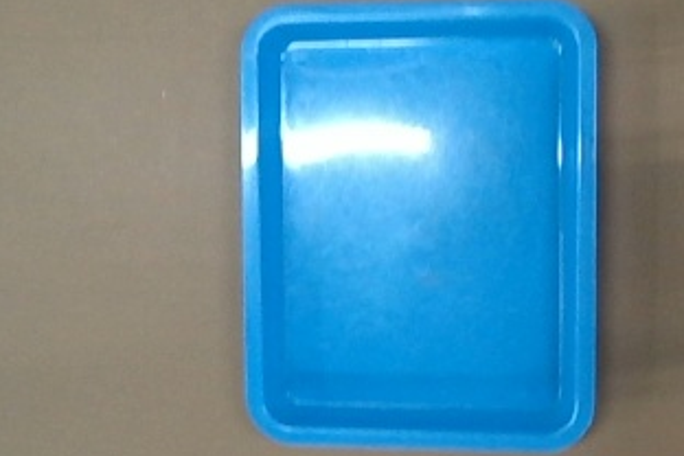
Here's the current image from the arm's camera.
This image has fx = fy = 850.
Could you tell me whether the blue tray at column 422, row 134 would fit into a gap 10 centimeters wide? Nope.
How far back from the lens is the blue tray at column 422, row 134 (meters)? 0.654 meters.
